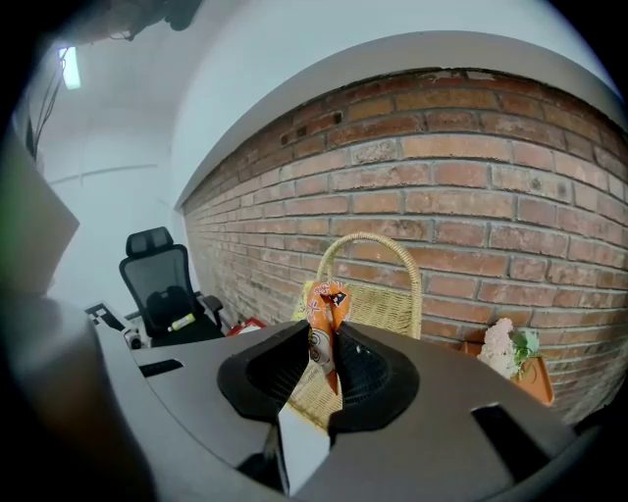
depth diff the point at x=217, y=209 - the point at x=429, y=138 (centimeters): 61
spatial distance the point at x=197, y=191 to the point at x=283, y=248 (centimeters): 123
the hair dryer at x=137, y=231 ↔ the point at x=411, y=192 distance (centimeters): Not in frame.
